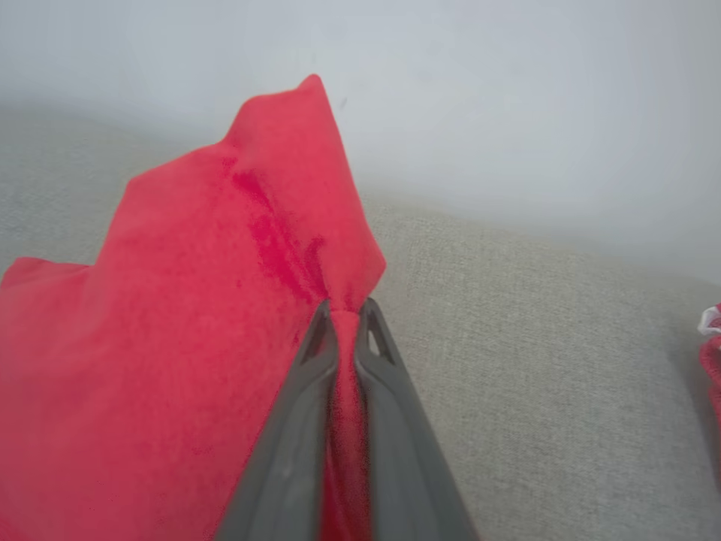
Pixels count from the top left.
Can you tell how far pixel (636,211) is from the camera?
14.6 inches
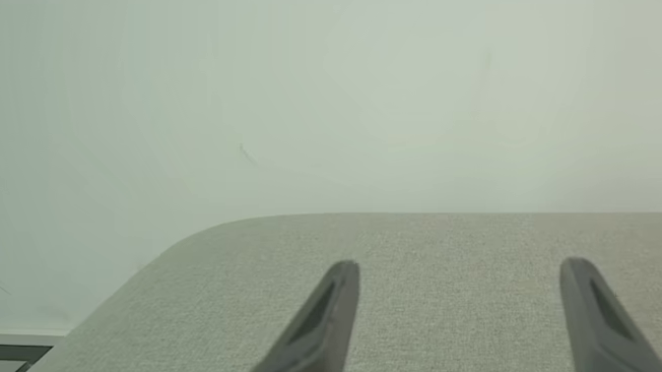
Can you tell how far pixel (166,343) is from the camera?
14.3 inches
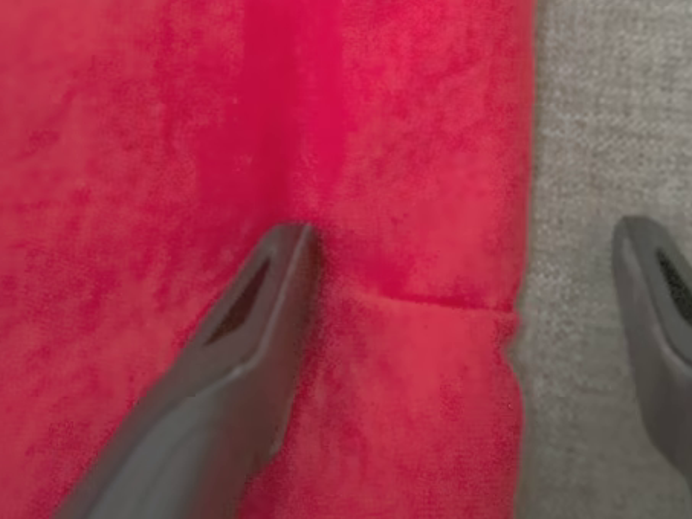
Can you tell how far pixel (565,277) is from the camera?
3.8 inches
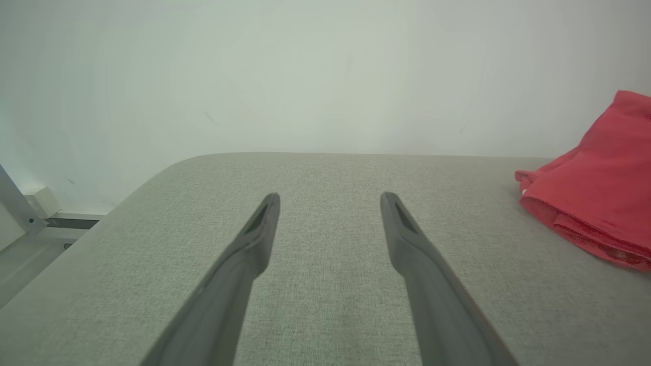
Can you tell how far pixel (506,95) is from the camera?
20.3 inches
